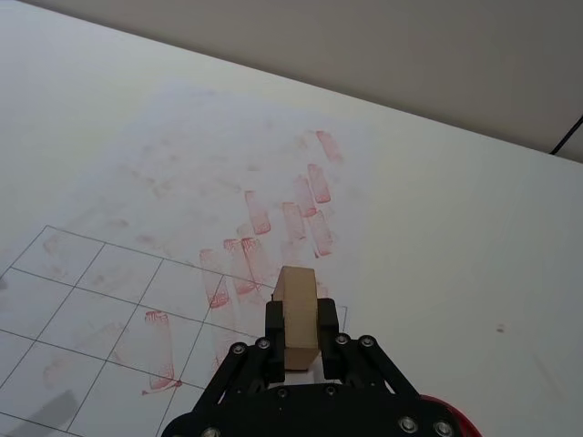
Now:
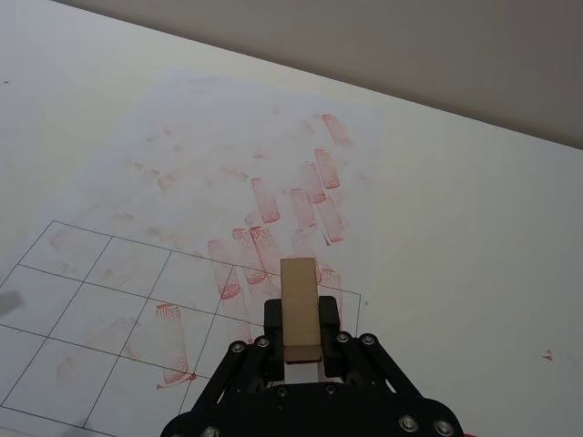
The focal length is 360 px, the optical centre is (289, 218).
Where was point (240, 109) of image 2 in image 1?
[237, 123]
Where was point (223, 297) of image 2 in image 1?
[212, 306]
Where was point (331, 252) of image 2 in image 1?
[319, 264]
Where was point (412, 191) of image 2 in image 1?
[400, 208]
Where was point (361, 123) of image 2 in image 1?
[353, 140]
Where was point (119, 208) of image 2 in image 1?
[113, 215]
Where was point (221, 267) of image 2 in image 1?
[211, 276]
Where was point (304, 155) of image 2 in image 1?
[297, 169]
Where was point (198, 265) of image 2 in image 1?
[188, 273]
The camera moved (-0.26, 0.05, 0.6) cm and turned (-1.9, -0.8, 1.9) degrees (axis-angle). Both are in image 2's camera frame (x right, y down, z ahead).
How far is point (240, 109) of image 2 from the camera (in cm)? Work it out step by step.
In image 1: (237, 123)
Lens distortion: small
Without the rotation = (237, 123) rotated by (1.9, 0.8, -1.9) degrees = (238, 112)
Parallax in y = 112 − 109 = 3 px, too small to triangulate
Depth ≈ 30.3 cm
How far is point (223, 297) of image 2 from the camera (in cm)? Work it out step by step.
In image 1: (212, 306)
Lens distortion: small
Without the rotation = (212, 306) rotated by (1.9, 0.8, -1.9) degrees = (221, 296)
Parallax in x = 221 − 223 = -2 px, too small to triangulate
Depth ≈ 20.5 cm
